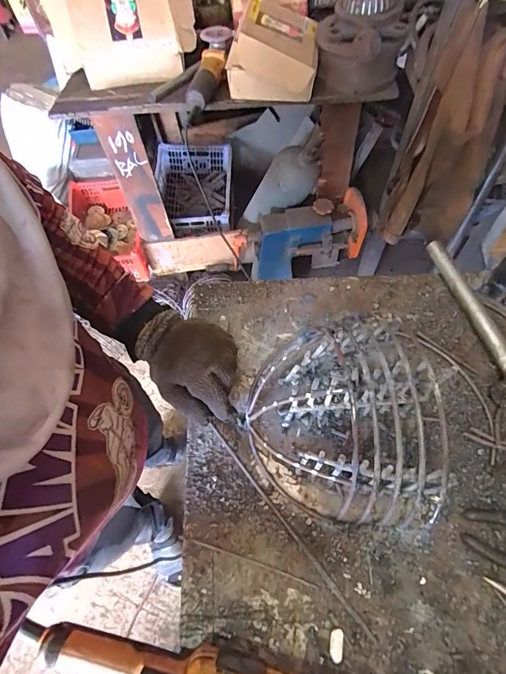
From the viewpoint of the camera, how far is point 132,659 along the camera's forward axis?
12.56 inches

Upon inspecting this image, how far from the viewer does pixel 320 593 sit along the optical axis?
1.221ft

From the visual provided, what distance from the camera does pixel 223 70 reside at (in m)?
0.953

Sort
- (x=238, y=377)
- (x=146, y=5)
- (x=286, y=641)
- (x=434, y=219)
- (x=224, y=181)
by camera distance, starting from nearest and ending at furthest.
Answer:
(x=286, y=641) < (x=238, y=377) < (x=146, y=5) < (x=434, y=219) < (x=224, y=181)

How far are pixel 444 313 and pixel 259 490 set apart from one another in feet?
1.118

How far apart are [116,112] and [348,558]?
113.3 centimetres

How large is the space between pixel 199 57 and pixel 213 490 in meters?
1.117

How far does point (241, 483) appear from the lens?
418mm

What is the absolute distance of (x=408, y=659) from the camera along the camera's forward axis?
34.7 cm

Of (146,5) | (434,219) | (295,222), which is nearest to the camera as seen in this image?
(146,5)

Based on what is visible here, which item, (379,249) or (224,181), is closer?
(379,249)

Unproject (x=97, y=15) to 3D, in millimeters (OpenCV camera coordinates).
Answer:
(-390, -806, 938)

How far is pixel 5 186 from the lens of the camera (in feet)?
0.810

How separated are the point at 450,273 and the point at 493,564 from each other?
34.6cm

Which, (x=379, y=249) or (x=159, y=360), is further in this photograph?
(x=379, y=249)

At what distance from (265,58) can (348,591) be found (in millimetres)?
1061

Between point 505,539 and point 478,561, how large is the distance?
38mm

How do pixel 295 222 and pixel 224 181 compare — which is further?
pixel 224 181

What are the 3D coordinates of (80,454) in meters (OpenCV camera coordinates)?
(-0.149, 0.102, 0.324)

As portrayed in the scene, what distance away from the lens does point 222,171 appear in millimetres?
1686

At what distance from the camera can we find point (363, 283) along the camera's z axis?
536 millimetres

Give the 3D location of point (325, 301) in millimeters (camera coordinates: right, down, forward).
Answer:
(100, -49, 521)

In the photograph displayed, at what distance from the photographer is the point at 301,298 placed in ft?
1.719
